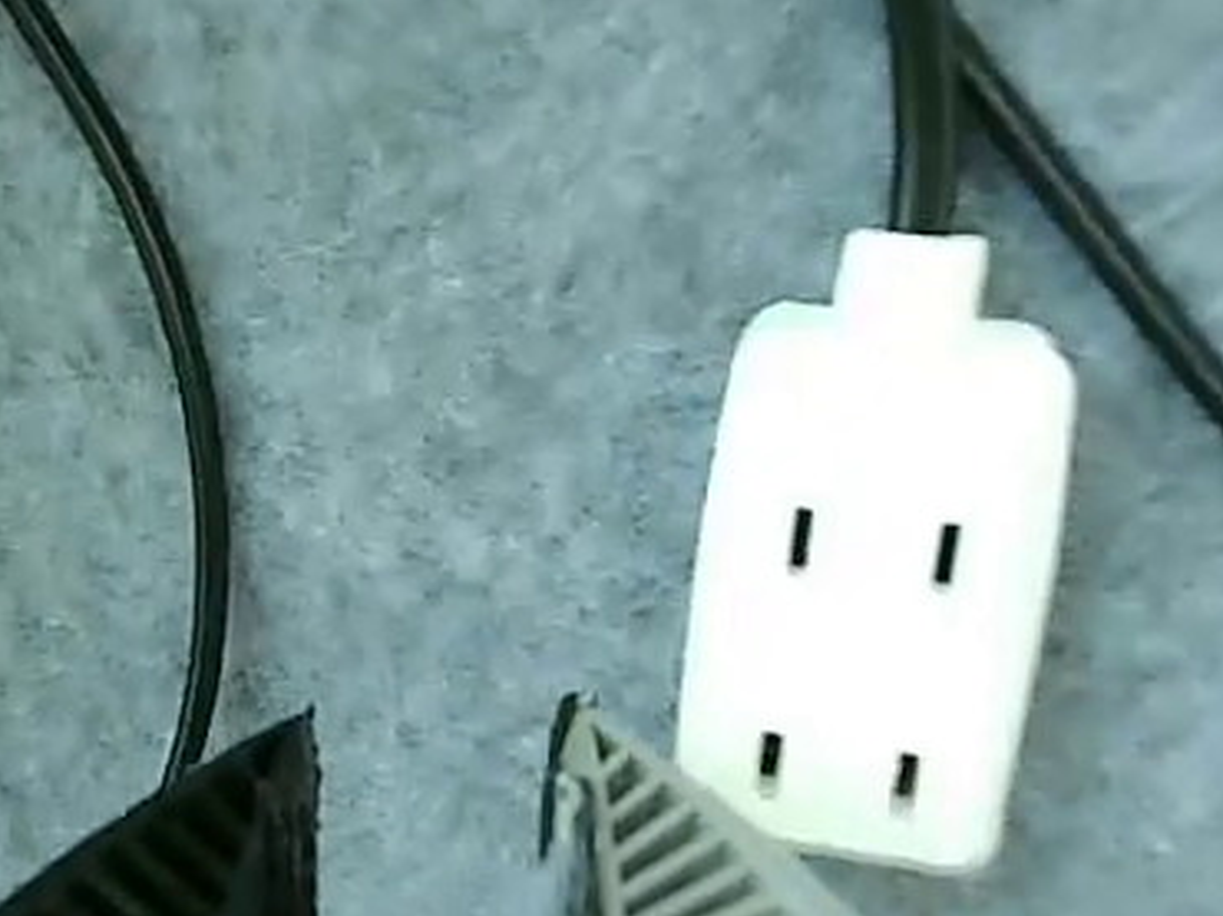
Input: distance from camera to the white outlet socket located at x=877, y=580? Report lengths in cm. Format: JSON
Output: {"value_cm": 12.6}
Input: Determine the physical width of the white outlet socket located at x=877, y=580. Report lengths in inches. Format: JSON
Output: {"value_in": 1.2}
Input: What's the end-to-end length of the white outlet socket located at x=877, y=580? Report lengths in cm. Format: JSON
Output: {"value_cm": 5.4}
